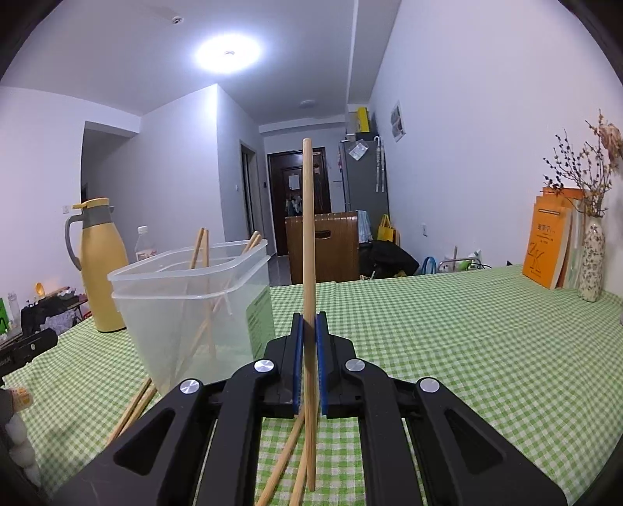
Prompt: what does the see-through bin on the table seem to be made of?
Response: it looks like it's made of clear plastic.

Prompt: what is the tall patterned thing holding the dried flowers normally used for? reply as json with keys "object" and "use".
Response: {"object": "vase", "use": "holding and displaying flowers"}

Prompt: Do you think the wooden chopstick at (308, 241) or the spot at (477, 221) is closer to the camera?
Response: the wooden chopstick at (308, 241)

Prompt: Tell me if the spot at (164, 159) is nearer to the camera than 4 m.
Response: yes

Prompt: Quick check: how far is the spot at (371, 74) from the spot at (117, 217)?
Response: 4.14 m

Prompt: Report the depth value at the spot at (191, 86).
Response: 2.22 m

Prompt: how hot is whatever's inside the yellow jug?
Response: i can't tell the temperature of what's inside the jug from a photo.

